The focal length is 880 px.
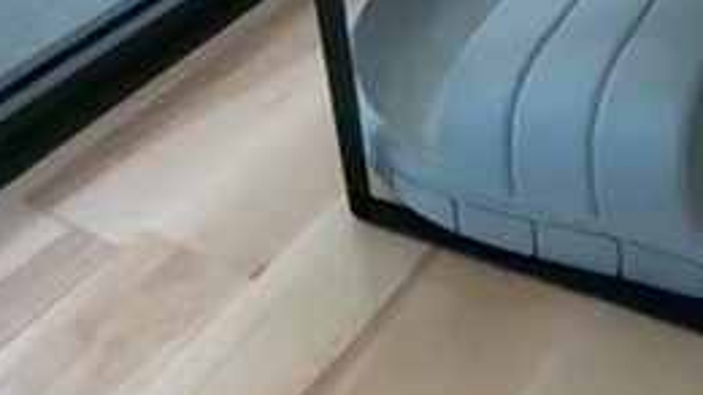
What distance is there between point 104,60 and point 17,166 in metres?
0.05

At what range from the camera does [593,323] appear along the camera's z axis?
0.24 metres

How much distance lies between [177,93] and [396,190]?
11.6cm

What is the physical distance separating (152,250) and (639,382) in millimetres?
152

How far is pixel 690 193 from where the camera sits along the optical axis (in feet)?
0.75

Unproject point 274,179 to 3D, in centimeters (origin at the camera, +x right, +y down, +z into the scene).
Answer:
(-2.3, -0.5, 30.1)

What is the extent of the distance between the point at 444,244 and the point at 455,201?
24mm

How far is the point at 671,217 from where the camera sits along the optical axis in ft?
0.70

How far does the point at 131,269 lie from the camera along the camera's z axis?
28.0 centimetres

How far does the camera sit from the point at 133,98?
0.34 metres

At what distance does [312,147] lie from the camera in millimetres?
311

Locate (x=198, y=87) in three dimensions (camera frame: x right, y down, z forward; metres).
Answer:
(-0.052, -0.038, 0.344)

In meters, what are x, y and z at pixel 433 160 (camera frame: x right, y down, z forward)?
(0.023, -0.010, 0.246)

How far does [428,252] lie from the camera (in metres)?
0.27

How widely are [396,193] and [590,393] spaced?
82 millimetres

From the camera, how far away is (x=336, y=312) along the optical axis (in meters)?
0.26

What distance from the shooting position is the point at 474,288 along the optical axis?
0.25 m

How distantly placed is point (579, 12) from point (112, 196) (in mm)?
159
